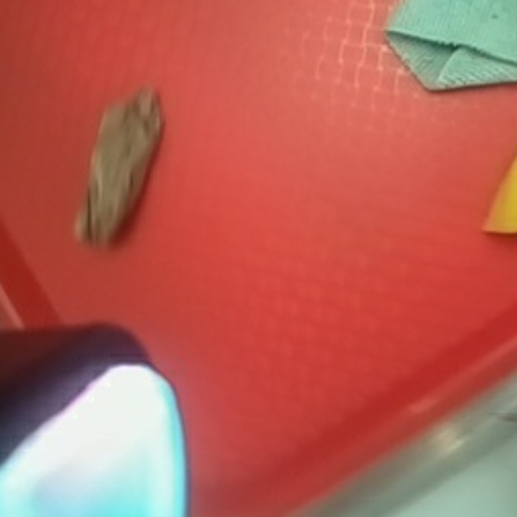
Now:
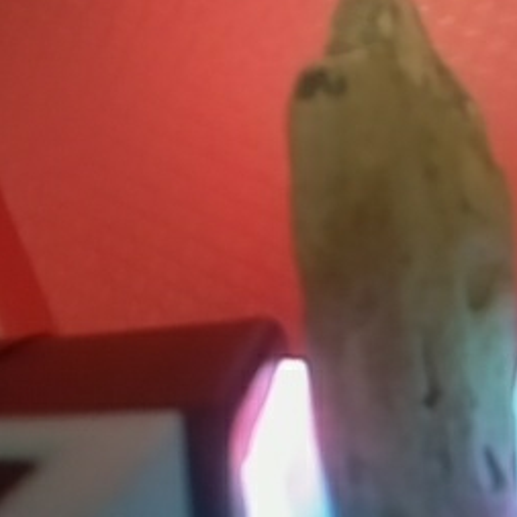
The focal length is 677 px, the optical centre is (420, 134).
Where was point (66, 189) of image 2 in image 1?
[47, 210]
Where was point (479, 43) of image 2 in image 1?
[296, 37]
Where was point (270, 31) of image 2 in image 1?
[157, 67]
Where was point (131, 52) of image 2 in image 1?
[72, 106]
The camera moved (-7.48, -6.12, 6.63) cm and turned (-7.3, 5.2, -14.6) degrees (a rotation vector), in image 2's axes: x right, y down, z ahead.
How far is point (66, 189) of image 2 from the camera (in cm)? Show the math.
Same point in image 1: (47, 210)
Lens distortion: too large to triangulate
Depth by eye ≈ 19.2 cm
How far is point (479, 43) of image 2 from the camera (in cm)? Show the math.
Same point in image 1: (296, 37)
Lens distortion: small
With the camera's turn undone = (296, 37) rotated by (7.3, -5.2, 14.6) degrees = (269, -93)
Shift in x = 269 - 479 = -210 px
Pixels from centre = 269 - 420 = -151 px
Depth = (focal length * move right - pixels from centre * move ahead) / shift = (677 * (-7.48) - (-151) * 6.63) / (-210) = (-5063.96 - (-1001.13)) / (-210) = -4062.83 / (-210) = 19.3 cm
